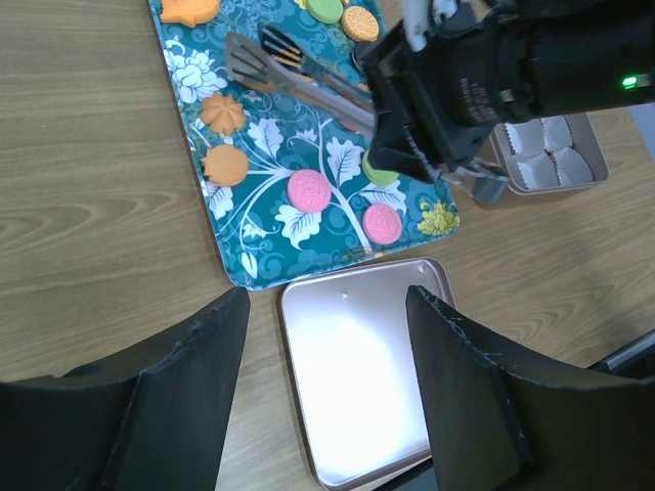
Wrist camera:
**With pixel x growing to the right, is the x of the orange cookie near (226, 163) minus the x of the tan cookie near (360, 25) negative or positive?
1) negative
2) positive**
1

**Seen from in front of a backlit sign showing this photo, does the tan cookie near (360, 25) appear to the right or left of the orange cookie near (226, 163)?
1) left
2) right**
2

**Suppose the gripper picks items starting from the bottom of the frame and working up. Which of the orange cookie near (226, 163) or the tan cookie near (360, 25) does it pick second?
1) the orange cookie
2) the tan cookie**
2

